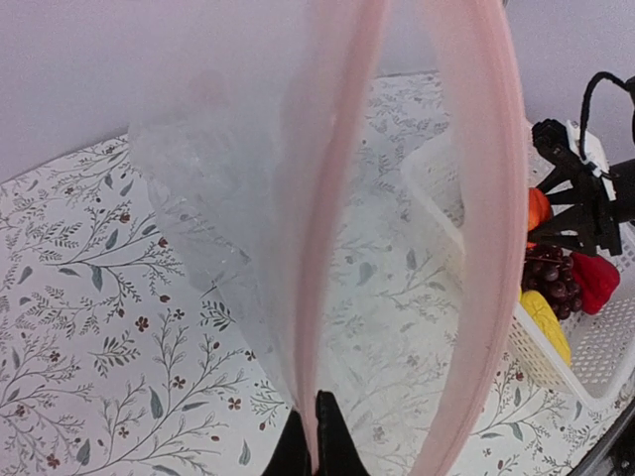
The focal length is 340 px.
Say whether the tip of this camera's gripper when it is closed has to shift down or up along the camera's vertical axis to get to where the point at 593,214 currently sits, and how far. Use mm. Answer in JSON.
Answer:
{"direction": "up", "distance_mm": 69}

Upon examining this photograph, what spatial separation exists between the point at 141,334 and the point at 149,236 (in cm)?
12.5

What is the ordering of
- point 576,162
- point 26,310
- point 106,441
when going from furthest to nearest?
point 26,310
point 106,441
point 576,162

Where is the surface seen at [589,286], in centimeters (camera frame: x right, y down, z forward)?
(35.9, 6.8, 33.7)

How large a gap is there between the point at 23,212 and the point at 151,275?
27.5cm

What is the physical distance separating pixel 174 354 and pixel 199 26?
0.42m

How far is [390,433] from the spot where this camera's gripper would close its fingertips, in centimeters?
27.5

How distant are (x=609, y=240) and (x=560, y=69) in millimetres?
447

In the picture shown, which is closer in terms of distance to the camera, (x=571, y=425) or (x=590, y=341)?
(x=571, y=425)

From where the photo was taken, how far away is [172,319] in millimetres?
342

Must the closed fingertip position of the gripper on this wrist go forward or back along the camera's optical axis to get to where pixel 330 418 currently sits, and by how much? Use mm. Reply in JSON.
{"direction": "back", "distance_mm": 18}

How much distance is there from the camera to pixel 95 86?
397 millimetres

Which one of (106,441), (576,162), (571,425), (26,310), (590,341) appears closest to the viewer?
(576,162)

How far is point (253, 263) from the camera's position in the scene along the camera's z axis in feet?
1.22

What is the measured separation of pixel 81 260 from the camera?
1.198 ft

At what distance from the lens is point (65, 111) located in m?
0.40

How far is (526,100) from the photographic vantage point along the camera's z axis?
1.909 feet

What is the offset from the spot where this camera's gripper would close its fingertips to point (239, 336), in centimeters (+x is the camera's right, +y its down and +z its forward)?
(-7.9, 5.7, 24.6)

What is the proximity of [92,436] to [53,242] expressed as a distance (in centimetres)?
26.5

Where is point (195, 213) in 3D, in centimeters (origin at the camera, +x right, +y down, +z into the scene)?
(-14.4, -2.4, 39.5)

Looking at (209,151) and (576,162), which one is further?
(209,151)

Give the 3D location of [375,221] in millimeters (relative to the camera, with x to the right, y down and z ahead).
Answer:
(77, -15, 422)

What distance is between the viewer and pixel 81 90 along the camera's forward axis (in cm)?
39.0

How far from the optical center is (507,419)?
11.94 inches

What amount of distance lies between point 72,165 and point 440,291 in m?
0.57

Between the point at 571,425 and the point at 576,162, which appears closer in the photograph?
the point at 576,162

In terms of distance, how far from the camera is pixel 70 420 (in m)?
0.27
